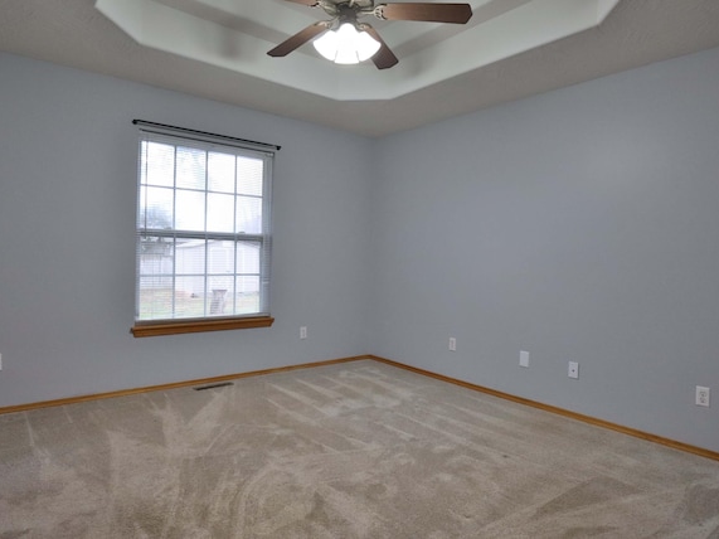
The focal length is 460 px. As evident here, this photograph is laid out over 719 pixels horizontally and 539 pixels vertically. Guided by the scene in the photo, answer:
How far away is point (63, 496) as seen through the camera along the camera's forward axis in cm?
203

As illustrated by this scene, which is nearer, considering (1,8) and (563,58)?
(1,8)

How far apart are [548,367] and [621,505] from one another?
55.0 inches

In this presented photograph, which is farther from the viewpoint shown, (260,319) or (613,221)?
(260,319)

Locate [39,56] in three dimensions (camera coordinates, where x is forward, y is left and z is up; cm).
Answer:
(302, 211, 141)

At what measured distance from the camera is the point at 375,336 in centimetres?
490

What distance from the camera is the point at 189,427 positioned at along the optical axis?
288 centimetres

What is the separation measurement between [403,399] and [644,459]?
158 cm

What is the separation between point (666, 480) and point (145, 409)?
124 inches

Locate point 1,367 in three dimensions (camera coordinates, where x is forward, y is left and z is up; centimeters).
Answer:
(302, 236, -64)

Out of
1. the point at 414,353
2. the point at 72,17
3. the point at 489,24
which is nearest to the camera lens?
the point at 72,17

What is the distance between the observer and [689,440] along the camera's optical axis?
274cm

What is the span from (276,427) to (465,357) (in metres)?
1.83

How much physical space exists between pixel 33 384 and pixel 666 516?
374 cm

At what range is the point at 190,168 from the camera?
3.71 meters

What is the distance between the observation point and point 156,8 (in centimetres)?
289

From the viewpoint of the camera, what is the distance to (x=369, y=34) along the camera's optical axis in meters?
2.31

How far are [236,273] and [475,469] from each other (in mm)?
2529

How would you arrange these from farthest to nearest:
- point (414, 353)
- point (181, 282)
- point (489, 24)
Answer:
point (414, 353)
point (181, 282)
point (489, 24)

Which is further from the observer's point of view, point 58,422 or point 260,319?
point 260,319

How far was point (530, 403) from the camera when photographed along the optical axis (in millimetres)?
3497

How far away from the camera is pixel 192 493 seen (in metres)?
2.10

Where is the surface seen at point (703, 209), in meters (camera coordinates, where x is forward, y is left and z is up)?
(2.70, -2.00, 0.35)
